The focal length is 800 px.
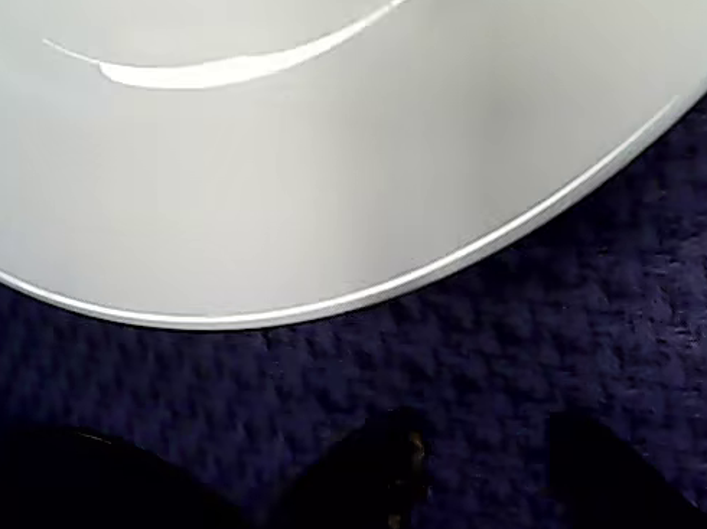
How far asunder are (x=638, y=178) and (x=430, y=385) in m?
0.053

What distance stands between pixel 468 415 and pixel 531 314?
0.078 ft

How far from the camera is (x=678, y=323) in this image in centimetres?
11.3

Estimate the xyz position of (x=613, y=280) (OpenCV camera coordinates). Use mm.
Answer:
(40, 2, 117)

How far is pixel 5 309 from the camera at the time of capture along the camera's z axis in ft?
0.550

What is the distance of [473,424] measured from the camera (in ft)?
0.451

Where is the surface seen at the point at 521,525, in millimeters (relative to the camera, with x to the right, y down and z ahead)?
(31, 49, 139)

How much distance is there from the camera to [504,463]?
0.137 metres

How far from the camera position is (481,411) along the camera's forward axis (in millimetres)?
136

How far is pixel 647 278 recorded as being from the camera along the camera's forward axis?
114mm

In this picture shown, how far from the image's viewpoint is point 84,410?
0.168 m

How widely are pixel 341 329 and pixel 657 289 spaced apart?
0.191 feet

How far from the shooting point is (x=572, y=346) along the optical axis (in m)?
0.124

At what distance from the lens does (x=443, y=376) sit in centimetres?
13.8

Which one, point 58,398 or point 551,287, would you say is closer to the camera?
point 551,287

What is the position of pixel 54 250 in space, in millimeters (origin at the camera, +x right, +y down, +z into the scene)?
(-56, -3, 134)

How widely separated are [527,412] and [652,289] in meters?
0.032

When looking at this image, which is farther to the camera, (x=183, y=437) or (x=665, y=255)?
(x=183, y=437)

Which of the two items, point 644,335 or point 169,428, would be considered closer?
point 644,335

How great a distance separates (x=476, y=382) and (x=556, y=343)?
17mm

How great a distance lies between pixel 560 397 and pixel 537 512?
2.5 centimetres
